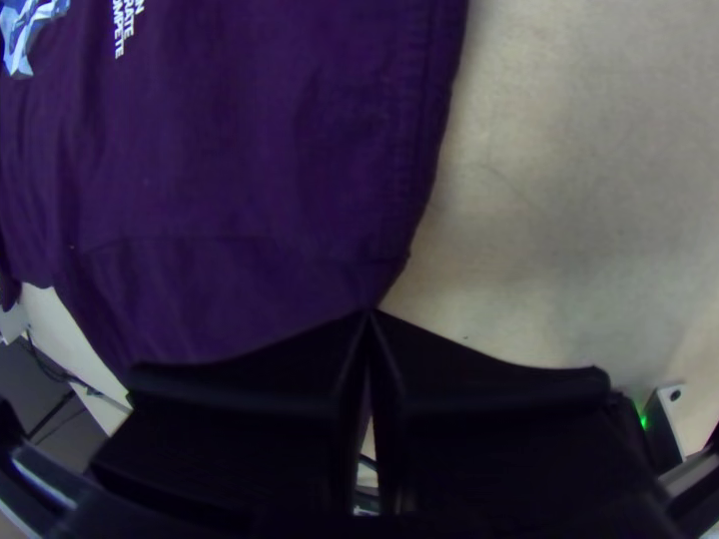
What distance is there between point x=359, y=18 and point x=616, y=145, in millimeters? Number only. 89
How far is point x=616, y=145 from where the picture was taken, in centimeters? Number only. 8.1
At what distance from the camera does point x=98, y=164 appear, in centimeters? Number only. 12.8
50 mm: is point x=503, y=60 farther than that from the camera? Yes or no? Yes.
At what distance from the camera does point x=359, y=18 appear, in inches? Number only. 3.0
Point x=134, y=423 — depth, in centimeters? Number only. 3.7
